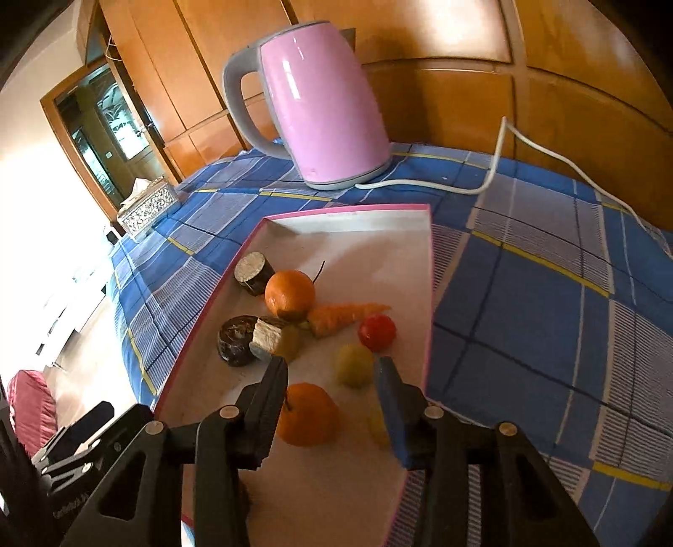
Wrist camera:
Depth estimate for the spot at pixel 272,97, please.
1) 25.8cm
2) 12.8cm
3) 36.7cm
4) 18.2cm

1) 25.8cm

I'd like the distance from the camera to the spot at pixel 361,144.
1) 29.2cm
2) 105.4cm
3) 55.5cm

1) 29.2cm

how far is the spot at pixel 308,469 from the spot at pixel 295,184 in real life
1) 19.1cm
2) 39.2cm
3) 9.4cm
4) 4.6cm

2) 39.2cm

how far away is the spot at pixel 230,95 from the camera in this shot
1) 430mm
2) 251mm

2) 251mm

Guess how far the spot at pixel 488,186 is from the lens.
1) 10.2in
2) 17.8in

1) 10.2in

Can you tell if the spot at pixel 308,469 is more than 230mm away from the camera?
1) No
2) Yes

1) No

